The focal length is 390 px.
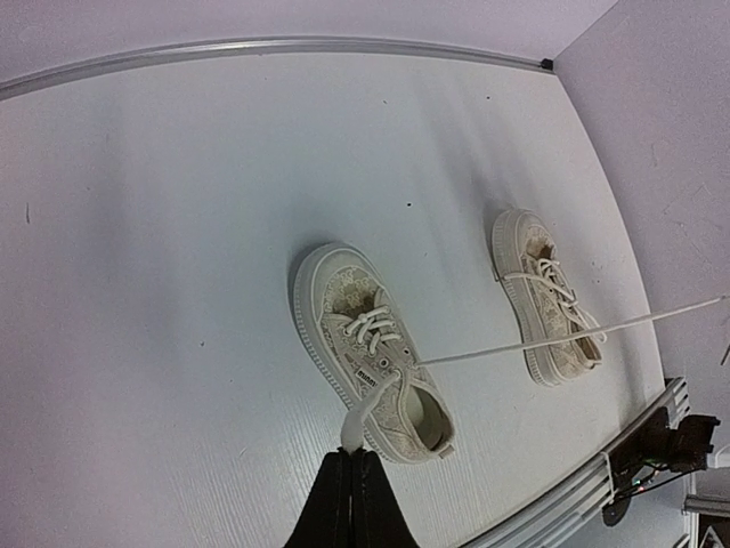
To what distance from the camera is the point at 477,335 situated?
47.0cm

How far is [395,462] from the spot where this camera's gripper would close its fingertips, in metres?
0.33

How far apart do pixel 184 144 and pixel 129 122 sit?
3.23 inches

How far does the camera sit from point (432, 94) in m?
0.55

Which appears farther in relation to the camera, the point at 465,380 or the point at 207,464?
the point at 465,380

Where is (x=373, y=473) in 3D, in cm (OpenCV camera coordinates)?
(0.4, 4.6, 7.9)

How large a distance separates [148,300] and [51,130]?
26.5 centimetres

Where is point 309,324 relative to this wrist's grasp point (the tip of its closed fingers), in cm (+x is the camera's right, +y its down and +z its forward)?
(-4.5, 0.5, 28.7)

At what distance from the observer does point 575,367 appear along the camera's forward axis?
0.43m

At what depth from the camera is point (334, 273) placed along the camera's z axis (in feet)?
1.25

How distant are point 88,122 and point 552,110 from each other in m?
0.78

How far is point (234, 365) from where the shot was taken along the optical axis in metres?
0.37

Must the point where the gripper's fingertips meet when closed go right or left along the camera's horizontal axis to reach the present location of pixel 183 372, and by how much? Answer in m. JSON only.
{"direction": "left", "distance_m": 0.173}

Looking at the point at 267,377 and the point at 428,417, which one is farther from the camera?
the point at 267,377

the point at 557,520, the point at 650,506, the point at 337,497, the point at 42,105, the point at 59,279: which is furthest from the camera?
the point at 650,506

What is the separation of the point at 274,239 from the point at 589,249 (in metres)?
0.52

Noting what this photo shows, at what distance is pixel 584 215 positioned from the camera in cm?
60.2

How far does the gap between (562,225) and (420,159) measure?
27.1 cm

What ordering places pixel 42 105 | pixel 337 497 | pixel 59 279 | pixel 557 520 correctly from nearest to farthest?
pixel 337 497
pixel 59 279
pixel 42 105
pixel 557 520

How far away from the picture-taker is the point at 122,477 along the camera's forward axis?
30.5 centimetres

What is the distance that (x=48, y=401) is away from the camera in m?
0.30

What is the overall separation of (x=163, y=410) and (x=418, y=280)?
1.052 feet

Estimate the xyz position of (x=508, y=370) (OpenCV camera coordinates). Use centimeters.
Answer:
(20.1, 13.6, 47.3)

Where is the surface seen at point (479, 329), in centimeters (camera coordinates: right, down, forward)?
(15.8, 7.9, 47.3)

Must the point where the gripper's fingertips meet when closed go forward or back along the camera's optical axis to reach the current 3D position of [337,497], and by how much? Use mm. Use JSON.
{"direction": "back", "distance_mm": 24}

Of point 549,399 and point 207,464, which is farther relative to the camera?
point 549,399

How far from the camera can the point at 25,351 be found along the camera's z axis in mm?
302
